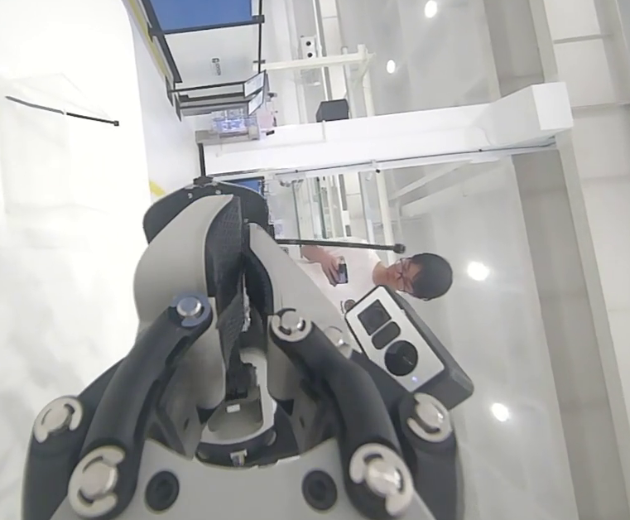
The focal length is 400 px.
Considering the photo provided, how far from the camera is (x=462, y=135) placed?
3.259 m

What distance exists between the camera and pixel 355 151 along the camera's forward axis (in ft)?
11.396

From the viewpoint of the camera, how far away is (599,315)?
2.838 m

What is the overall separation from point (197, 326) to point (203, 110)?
4.133 meters

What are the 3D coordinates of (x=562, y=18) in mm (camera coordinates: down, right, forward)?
(-1641, 1654, 2714)

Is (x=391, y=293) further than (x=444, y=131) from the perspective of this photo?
No

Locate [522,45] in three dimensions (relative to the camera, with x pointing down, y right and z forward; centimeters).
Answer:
(-170.2, 161.9, 315.8)

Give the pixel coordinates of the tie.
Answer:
[348, 243]

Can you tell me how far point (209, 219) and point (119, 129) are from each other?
0.446 meters

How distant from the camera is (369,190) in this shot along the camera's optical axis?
15.826 ft

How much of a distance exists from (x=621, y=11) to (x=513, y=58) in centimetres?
68.3

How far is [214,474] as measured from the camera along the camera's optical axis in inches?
2.51

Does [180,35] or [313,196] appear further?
[313,196]

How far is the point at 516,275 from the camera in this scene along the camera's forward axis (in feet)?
11.623

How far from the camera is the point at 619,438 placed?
2919 millimetres

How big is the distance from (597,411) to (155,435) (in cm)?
381.2

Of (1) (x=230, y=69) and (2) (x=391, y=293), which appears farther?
(1) (x=230, y=69)

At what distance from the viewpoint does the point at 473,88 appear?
342.1 cm
